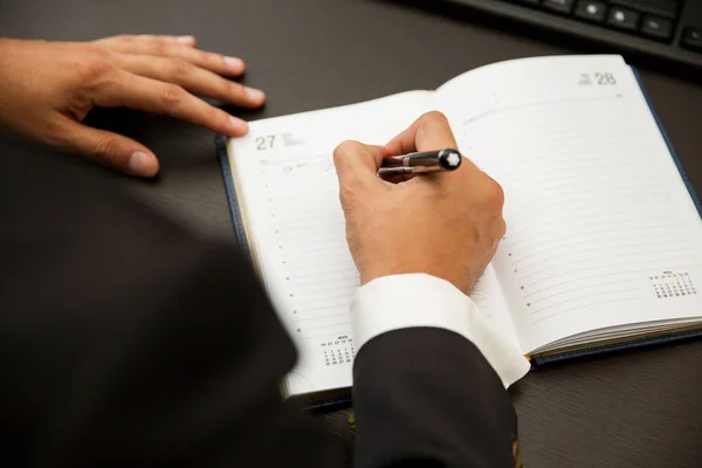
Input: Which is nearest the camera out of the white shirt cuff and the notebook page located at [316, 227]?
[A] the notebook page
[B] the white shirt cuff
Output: [B] the white shirt cuff
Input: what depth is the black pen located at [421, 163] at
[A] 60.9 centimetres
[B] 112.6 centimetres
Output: [A] 60.9 centimetres
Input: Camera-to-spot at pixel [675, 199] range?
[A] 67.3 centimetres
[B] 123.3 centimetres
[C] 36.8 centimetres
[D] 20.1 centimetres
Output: [A] 67.3 centimetres
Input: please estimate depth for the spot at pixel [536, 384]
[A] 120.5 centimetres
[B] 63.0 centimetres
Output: [B] 63.0 centimetres
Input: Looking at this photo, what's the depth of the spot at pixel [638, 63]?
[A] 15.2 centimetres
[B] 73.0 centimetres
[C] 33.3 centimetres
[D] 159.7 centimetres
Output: [B] 73.0 centimetres
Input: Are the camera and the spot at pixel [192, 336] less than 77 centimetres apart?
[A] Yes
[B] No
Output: [A] Yes
